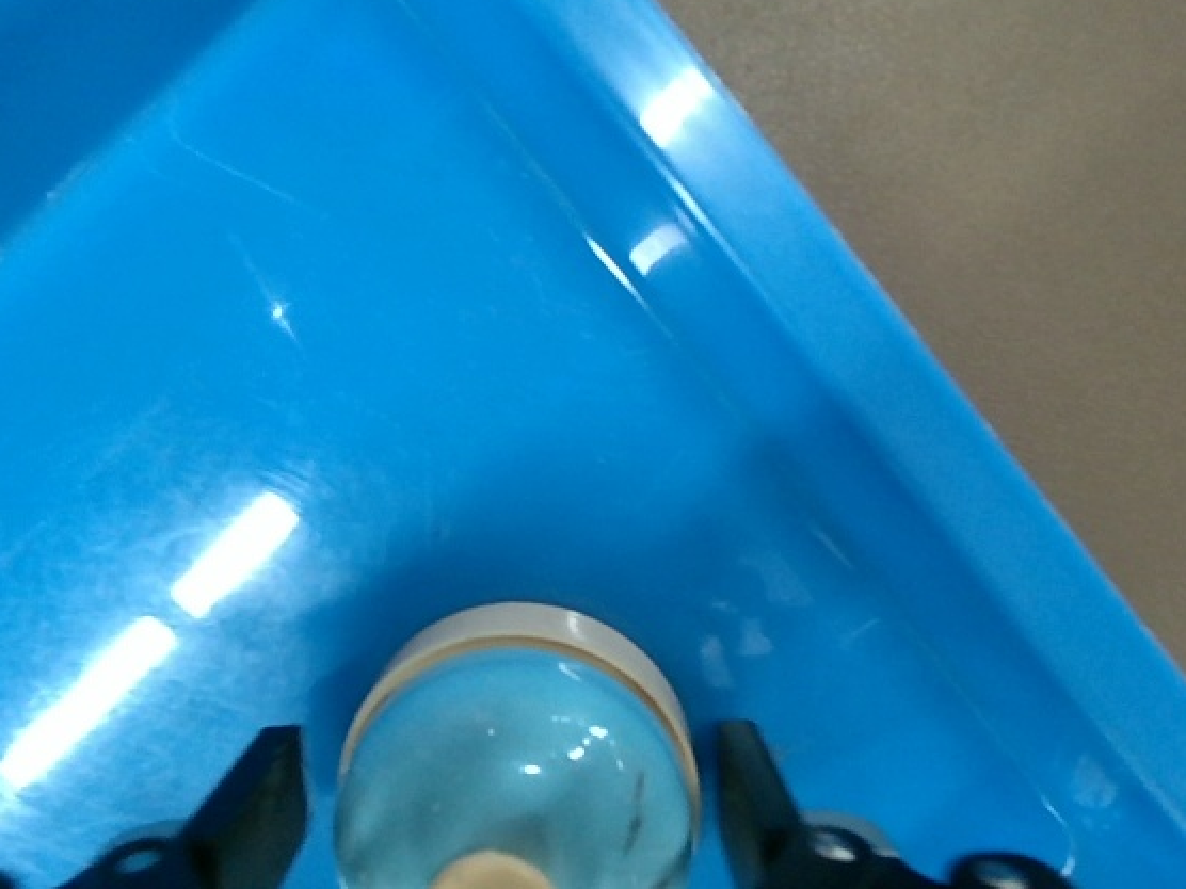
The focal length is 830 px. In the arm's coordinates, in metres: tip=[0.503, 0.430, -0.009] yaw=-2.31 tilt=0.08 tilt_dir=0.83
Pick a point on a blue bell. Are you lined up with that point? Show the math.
Blue bell: at (517, 785)
Spot straight below the gripper: (509, 749)
Error right in the image ≈ 0.007 m
Error up in the image ≈ 0.016 m (as if seen from straight overhead; perspective puts the point's pixel below the landing spot)
Image right, in the arm's axes = (cos(yaw), sin(yaw)) = (cos(-2.31), sin(-2.31)) = (-0.674, -0.739)
Image up, in the arm's axes = (-sin(yaw), cos(yaw)) = (0.739, -0.674)
Move = error right · image right + error up · image up = 0.007 · (-0.674, -0.739) + 0.016 · (0.739, -0.674) = (0.007, -0.016) m
Goal = tip + move = (0.503, 0.430) + (0.007, -0.016) = (0.510, 0.414) m
Distance to move = √(0.007² + (-0.016)²) = 0.017 m
Lined up (within 0.02 m)? 0.017 < 0.02, so yes
